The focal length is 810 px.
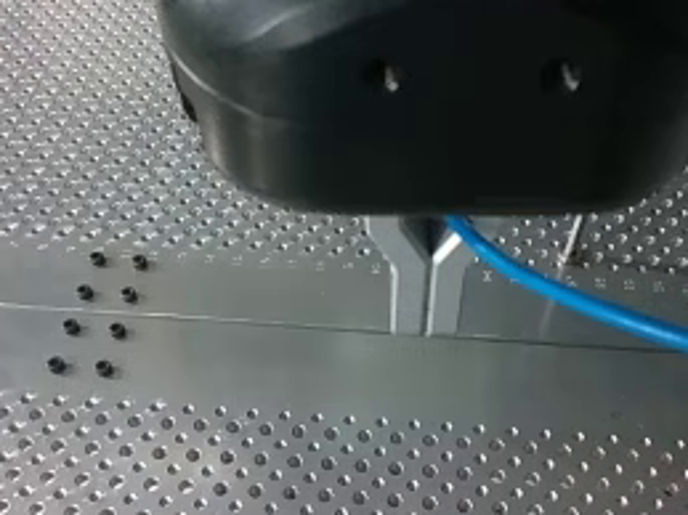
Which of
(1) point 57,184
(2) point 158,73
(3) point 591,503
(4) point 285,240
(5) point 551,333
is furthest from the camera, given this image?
(2) point 158,73

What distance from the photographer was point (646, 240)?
594mm

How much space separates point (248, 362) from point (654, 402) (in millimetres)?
259

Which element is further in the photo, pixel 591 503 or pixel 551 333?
pixel 551 333

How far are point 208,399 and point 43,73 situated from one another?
1.250 feet

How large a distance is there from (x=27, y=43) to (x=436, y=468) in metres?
0.548

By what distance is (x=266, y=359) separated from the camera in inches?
20.60

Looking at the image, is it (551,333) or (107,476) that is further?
(551,333)

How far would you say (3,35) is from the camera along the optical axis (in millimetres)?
762

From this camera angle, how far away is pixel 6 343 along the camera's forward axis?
532 mm

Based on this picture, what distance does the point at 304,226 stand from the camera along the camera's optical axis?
0.604 meters

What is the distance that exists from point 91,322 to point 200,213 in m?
0.119

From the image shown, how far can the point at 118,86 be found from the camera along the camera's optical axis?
71.5 centimetres

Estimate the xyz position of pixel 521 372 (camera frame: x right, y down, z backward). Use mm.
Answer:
(115, 75, -517)

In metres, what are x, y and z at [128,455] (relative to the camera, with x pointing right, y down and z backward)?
(-0.128, 0.118, -0.483)

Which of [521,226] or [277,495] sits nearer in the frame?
[277,495]

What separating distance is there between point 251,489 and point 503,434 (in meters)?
0.154

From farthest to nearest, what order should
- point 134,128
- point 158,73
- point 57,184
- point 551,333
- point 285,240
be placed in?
point 158,73 > point 134,128 > point 57,184 > point 285,240 > point 551,333

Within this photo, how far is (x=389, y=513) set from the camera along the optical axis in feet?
1.488

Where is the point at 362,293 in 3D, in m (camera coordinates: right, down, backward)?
(0.013, 0.025, -0.561)

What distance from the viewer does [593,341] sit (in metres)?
0.534

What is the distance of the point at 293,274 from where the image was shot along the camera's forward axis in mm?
572

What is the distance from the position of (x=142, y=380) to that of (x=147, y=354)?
20 mm
